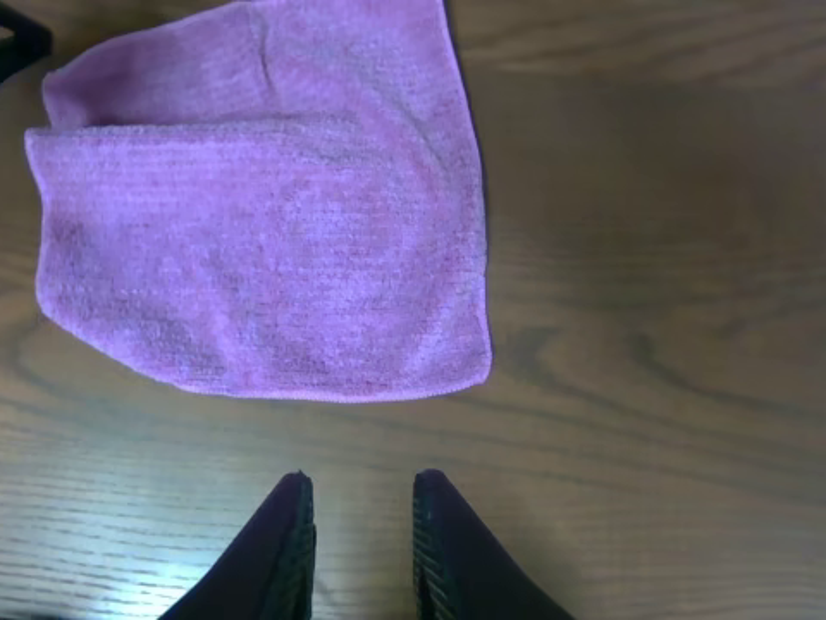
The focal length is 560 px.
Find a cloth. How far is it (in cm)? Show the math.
Location: (255, 155)
Edges: (43, 215), (480, 192)
Apparent size = sqrt((480 - 43)**2 + (215 - 192)**2) = 438 px
True size ~ 29.0 cm
Distance from the camera = focal length * true size / apparent size = 560 * 29.0 / 438 = 37.1 cm
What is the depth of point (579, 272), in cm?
36.1
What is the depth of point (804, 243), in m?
0.361
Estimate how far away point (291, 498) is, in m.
0.082
